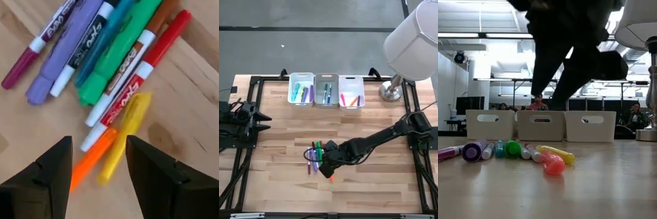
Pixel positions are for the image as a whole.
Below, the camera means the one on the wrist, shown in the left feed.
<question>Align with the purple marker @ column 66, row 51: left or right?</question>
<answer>Left</answer>
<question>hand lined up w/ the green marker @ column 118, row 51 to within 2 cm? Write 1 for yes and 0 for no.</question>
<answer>0</answer>
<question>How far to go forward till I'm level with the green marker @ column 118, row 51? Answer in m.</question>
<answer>0.065 m</answer>
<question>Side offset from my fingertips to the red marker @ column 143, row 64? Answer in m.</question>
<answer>0.037 m to the right</answer>
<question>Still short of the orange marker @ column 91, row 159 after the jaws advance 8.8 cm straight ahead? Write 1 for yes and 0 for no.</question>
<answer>0</answer>
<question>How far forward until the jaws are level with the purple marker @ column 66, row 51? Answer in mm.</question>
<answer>78 mm</answer>
